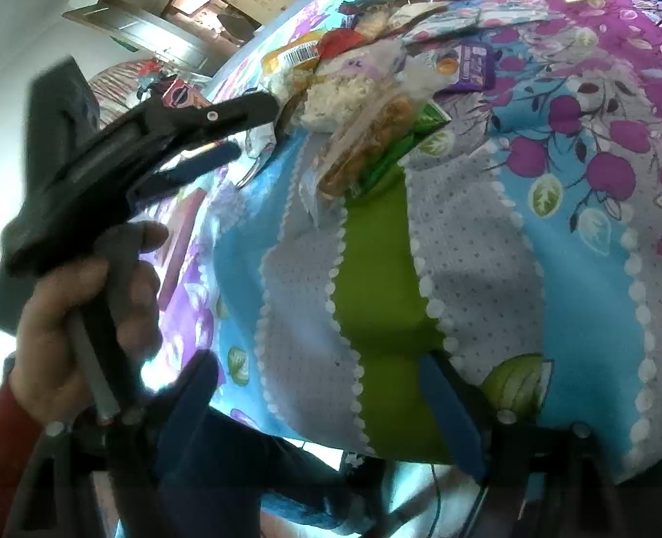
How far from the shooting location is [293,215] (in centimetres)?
20.4

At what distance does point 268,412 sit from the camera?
0.16m

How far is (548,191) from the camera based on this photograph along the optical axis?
8.5 centimetres

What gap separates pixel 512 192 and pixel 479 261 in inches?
1.21

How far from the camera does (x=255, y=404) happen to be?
17.1cm

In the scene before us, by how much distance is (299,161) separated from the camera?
0.23 meters

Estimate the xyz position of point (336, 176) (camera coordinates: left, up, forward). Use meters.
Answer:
(-0.003, 0.048, 0.148)

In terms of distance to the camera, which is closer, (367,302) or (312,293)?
(367,302)

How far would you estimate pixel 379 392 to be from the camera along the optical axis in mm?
114

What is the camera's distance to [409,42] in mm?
167

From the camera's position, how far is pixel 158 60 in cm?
167.1

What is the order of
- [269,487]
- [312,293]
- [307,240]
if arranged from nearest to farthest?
1. [312,293]
2. [307,240]
3. [269,487]

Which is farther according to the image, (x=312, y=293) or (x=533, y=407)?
(x=312, y=293)

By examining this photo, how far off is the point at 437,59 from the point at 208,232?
23.8cm

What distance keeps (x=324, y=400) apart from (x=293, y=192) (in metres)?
0.15

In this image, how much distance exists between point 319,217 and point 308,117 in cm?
10.2

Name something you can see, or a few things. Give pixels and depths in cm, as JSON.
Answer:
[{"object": "bright flowered cloth", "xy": [537, 244], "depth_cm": 8.4}, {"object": "purple packet", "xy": [469, 69], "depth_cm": 13.0}, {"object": "barcode label", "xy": [295, 55], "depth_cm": 26.4}, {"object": "green packet", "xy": [411, 137], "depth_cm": 13.3}]

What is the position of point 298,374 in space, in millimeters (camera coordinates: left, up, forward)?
(16, -54, 146)
